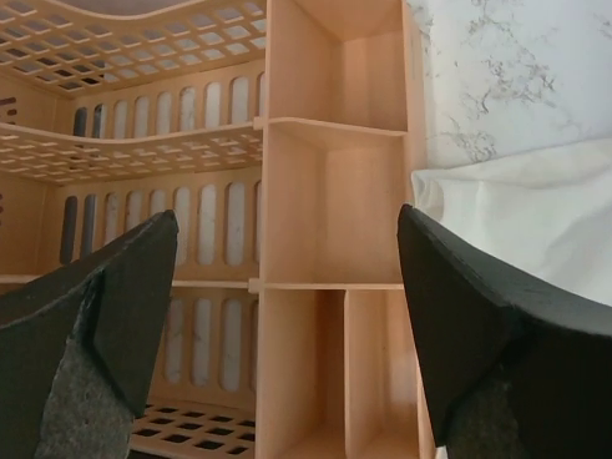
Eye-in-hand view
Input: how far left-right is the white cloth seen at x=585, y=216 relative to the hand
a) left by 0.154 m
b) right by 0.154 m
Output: b
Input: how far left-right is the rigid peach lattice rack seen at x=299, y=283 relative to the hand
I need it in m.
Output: right by 0.006 m
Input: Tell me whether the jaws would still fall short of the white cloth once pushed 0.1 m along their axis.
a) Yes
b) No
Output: b
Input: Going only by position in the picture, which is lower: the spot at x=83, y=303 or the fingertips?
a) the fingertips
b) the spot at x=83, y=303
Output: b
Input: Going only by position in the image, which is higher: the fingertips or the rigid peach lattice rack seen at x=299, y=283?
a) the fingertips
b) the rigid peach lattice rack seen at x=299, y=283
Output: a
